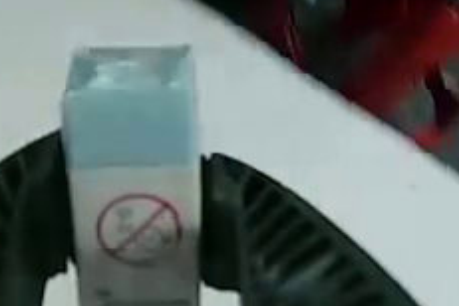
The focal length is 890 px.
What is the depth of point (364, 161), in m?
0.53
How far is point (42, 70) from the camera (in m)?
0.46
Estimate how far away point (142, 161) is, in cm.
12.2
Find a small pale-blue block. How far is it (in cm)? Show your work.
Position in the image: (132, 235)
Opposite edges: (76, 272), (199, 264)
Size in pixels = √((199 − 76)² + (272 − 264)²) = 123 px
Actual size ≈ 1.8 cm
Distance from the camera = focal length × actual size / size in pixels = 890 × 1.8 / 123 = 13.0 cm
